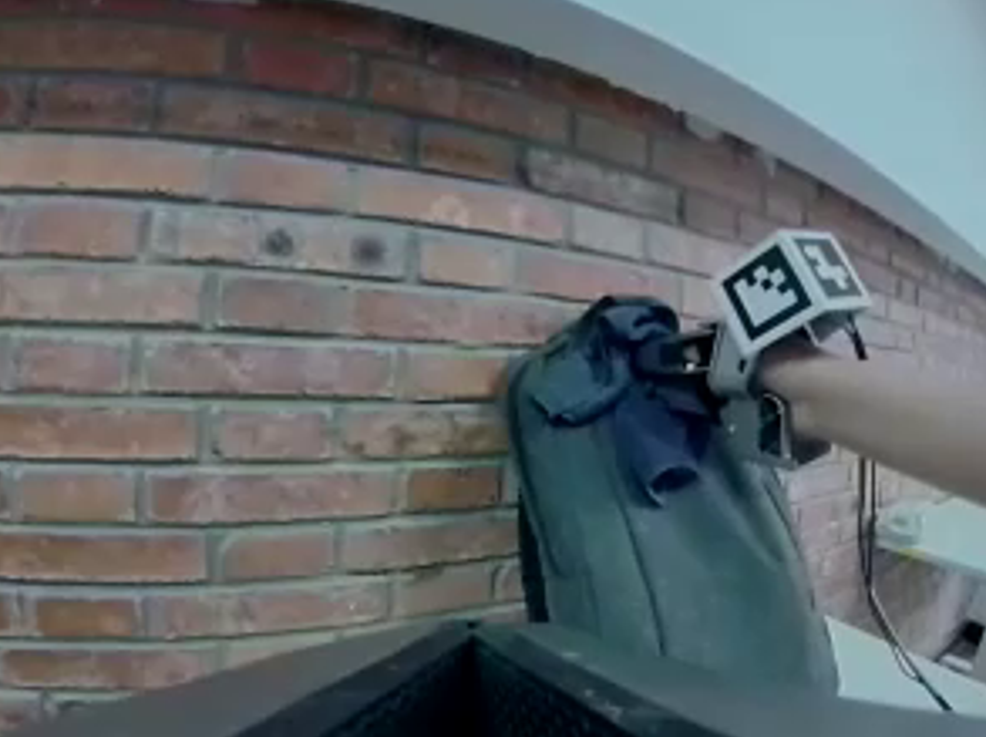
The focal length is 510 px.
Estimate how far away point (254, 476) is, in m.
0.441
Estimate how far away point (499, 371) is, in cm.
53.1
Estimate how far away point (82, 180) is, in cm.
36.4
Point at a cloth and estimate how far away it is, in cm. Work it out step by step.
Pixel: (614, 355)
Edge pixels: (572, 330), (705, 450)
Apparent size = sqrt((705 - 572)^2 + (450 - 330)^2) = 179 px
Actual size ≈ 16.4 cm
Depth = focal length * actual size / apparent size = 510 * 16.4 / 179 = 46.7 cm
